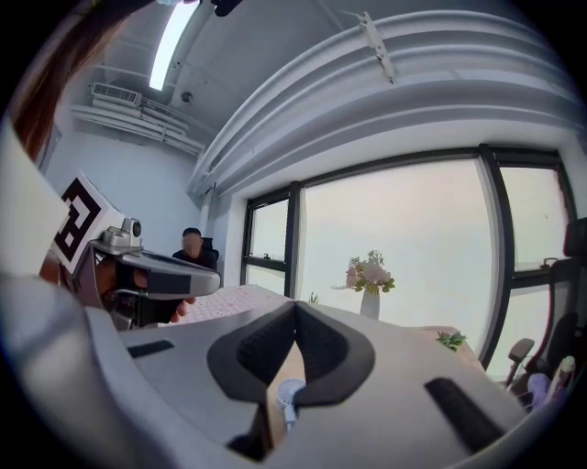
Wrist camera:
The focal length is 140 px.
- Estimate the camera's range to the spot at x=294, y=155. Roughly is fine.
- 113 cm
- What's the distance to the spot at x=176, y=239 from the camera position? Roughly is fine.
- 193 cm
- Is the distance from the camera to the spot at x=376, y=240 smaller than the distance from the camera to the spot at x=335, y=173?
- yes
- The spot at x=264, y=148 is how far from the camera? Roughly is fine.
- 123 cm
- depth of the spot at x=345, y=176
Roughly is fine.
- 115 cm
